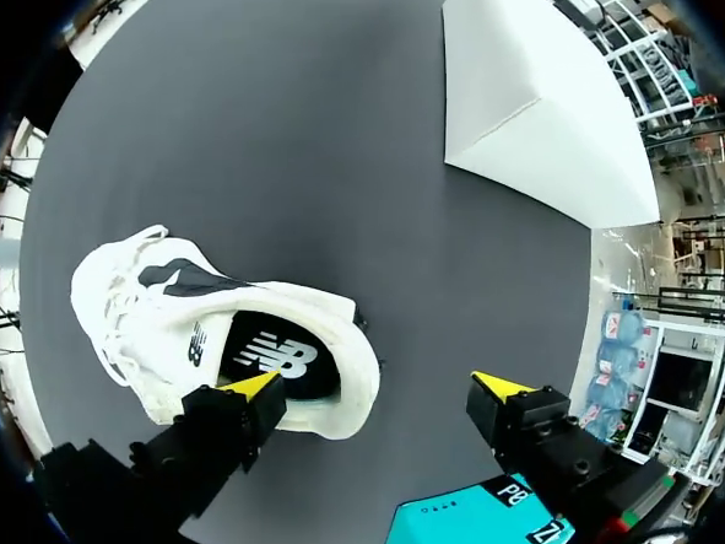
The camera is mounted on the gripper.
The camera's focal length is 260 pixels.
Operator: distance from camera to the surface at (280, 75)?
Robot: 207 millimeters
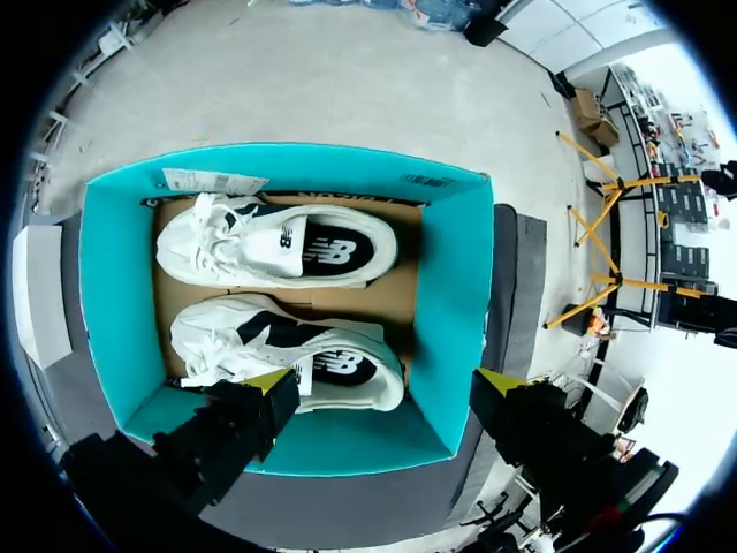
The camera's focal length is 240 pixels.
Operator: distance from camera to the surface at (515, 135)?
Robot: 1229 millimeters
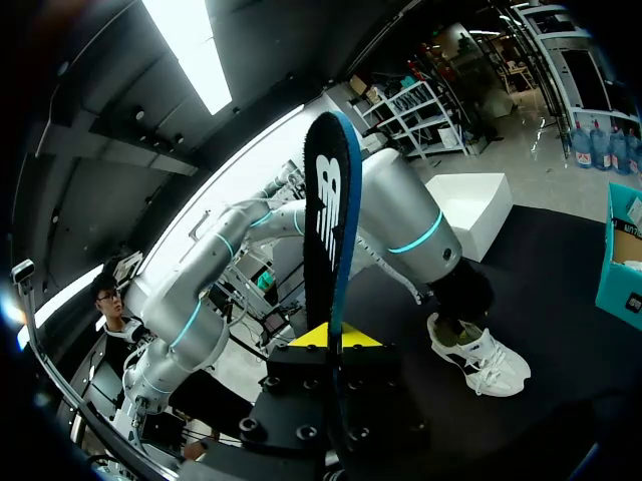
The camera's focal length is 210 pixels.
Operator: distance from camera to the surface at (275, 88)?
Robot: 3780 millimeters
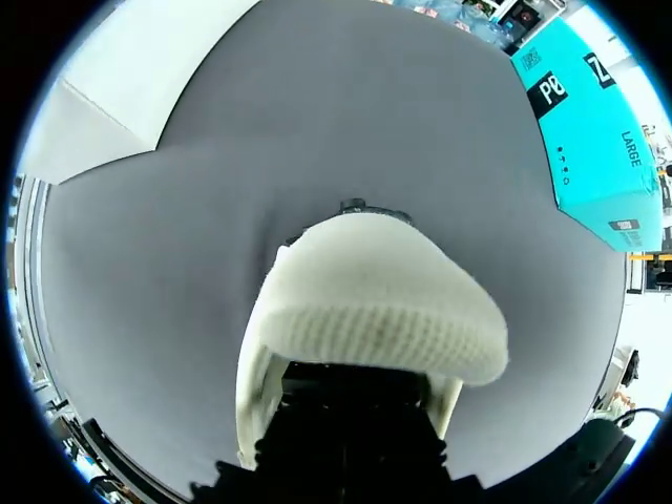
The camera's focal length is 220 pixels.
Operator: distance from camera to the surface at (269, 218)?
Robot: 133 millimeters
